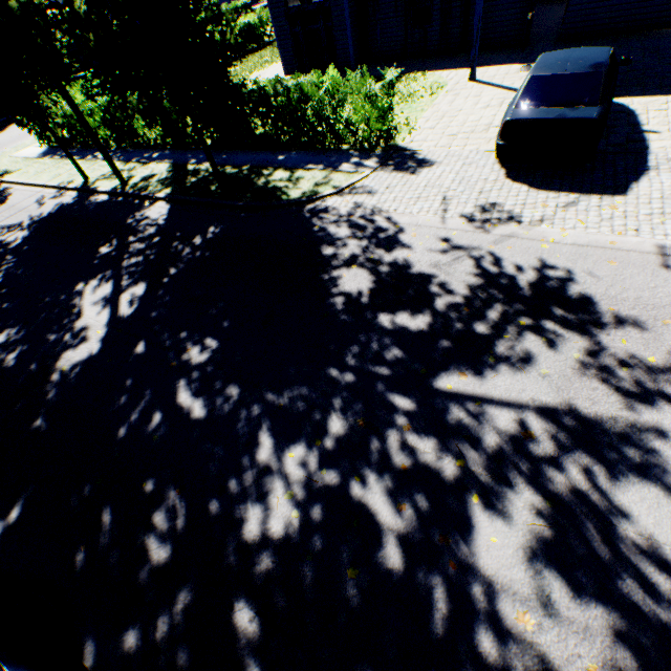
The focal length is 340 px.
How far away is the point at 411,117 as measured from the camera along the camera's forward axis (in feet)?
35.8

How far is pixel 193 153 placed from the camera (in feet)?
40.3

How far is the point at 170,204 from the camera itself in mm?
9938

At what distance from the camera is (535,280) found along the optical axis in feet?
17.5

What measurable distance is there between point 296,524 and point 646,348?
15.7 ft

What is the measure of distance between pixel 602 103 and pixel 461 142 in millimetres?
3304

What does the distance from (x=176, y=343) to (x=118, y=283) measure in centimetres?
297

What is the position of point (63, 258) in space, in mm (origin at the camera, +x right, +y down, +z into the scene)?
(-7210, -2042, 8891)

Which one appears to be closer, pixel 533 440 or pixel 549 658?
pixel 549 658

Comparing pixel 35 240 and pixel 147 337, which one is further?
pixel 35 240

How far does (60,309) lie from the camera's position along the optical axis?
23.9ft

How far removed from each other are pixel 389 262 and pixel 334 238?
1.50m

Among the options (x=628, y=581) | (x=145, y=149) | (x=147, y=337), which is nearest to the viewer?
(x=628, y=581)

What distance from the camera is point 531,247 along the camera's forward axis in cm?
582

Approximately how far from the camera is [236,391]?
4.99 metres

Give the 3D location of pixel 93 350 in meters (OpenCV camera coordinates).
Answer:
(-4.47, 0.28, 6.21)

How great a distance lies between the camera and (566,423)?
3842 millimetres

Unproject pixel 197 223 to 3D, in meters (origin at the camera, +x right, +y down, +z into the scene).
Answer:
(-3.62, -2.93, 8.81)

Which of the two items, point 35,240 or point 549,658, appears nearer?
point 549,658

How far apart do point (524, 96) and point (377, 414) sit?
23.8 ft

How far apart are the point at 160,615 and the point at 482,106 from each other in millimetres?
13744

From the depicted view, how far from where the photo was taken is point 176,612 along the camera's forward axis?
3354 millimetres

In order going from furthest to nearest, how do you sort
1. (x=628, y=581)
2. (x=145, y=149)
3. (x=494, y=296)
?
(x=145, y=149)
(x=494, y=296)
(x=628, y=581)
